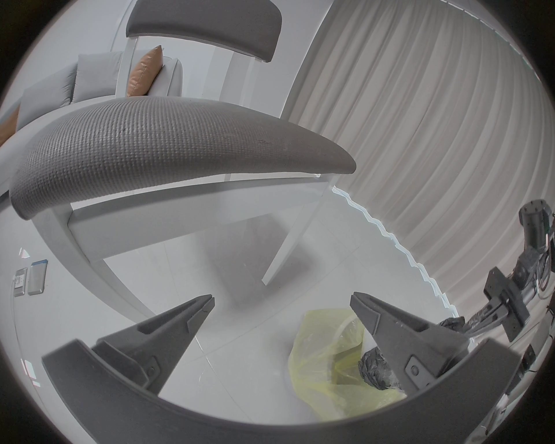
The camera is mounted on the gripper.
* **the surface at (231,94) depth:** 1226 mm
* **depth reading for the surface at (322,190):** 250 mm
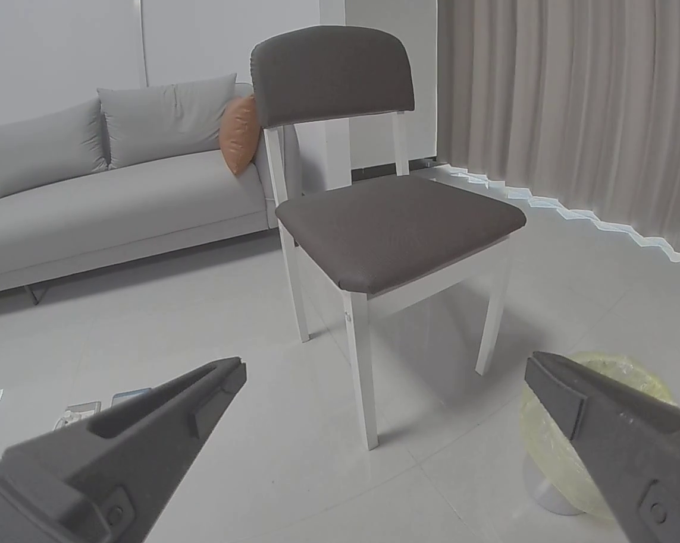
* **the surface at (281,77) depth:** 537 mm
* **depth reading for the surface at (544,69):** 1227 mm
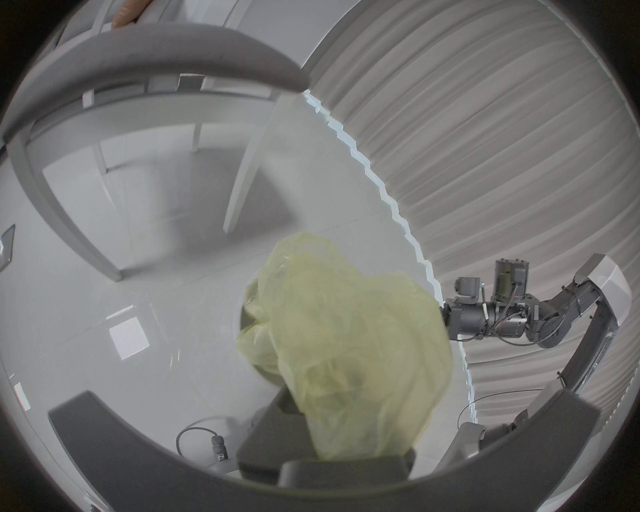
* **the surface at (467,346) depth:** 1215 mm
* **depth reading for the surface at (187,162):** 462 mm
